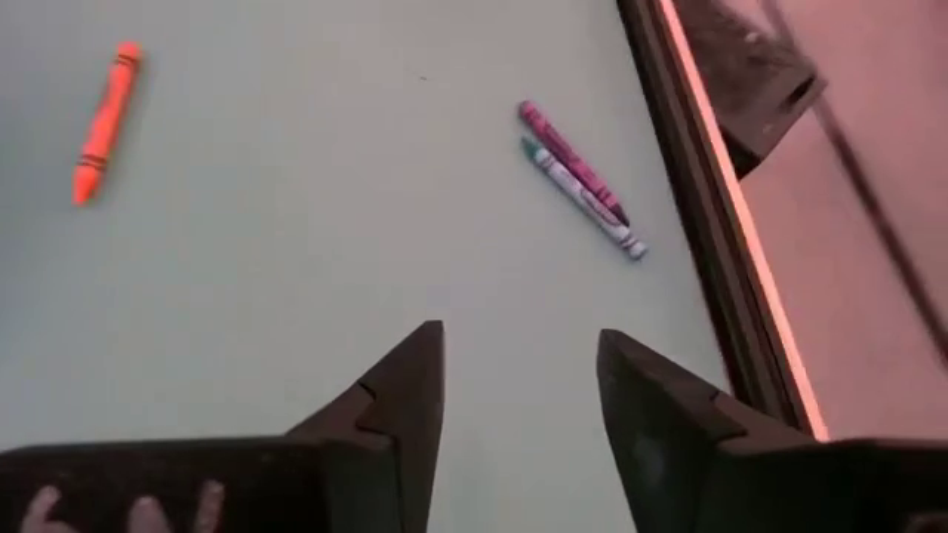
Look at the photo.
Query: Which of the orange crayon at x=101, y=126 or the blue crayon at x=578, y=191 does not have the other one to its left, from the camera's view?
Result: the orange crayon
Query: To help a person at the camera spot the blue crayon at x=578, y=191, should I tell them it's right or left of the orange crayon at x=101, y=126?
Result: right
